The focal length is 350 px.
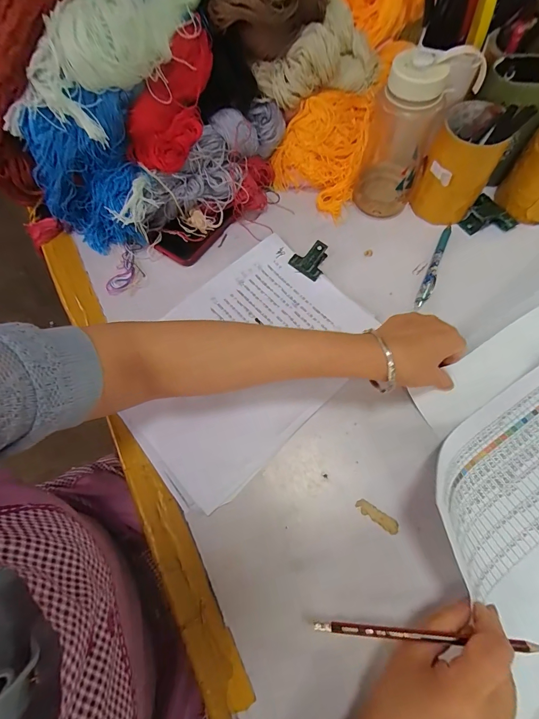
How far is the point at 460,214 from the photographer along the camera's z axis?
1.623 ft

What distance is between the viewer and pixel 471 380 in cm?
40.0

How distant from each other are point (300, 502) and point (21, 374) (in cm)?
28.1

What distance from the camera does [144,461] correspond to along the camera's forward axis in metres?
0.386

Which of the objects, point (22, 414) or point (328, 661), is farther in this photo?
point (328, 661)

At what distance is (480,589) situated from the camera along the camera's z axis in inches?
12.82

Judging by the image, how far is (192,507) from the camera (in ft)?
1.210

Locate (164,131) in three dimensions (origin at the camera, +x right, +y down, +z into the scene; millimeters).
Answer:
(-132, -287, 440)

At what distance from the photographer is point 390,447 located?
39.1 centimetres

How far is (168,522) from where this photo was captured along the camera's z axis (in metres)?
0.366

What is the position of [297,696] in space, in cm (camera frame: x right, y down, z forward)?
(2.5, 30.0, 30.8)

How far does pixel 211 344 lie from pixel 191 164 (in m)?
0.292

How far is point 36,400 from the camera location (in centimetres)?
24.0

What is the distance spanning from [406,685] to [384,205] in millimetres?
539

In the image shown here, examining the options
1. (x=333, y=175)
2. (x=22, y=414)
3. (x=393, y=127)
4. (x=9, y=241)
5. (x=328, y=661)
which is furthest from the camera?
(x=9, y=241)

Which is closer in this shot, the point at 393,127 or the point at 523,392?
the point at 523,392

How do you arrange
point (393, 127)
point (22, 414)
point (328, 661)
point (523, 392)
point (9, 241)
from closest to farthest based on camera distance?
point (22, 414), point (328, 661), point (523, 392), point (393, 127), point (9, 241)

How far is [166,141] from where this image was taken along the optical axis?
1.459 ft

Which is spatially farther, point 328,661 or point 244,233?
point 244,233

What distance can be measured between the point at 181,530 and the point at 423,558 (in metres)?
0.245

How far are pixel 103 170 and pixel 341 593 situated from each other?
56.8 centimetres

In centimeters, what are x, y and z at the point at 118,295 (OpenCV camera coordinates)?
(-20.9, -8.8, 48.3)

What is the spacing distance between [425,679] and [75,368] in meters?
0.347
